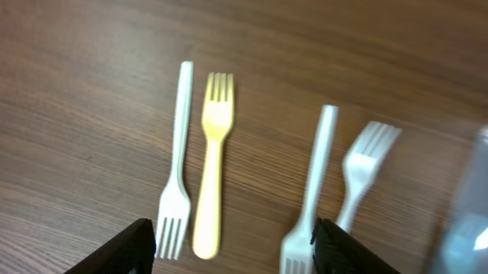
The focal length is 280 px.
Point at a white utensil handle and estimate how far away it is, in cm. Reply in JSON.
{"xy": [328, 119], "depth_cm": 24.8}
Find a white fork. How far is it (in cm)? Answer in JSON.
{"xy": [173, 213], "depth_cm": 24.9}
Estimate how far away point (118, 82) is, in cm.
25.3
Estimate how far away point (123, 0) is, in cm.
25.3
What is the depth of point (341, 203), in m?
0.25
